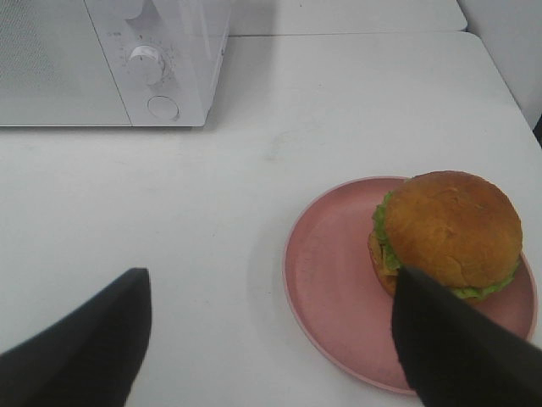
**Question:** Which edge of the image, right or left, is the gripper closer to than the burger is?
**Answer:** Left

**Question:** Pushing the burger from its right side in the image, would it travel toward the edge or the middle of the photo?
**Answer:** The middle

